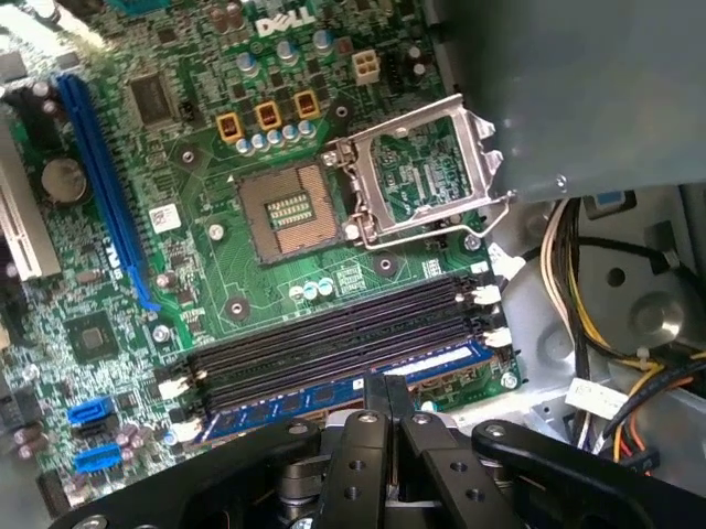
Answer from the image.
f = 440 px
Measured across, the open CPU socket comes to 3.9 cm.
Relative to the camera, the ram sits at a depth of 19.0 cm.
The distance between the lens and the open CPU socket is 20.7 cm.
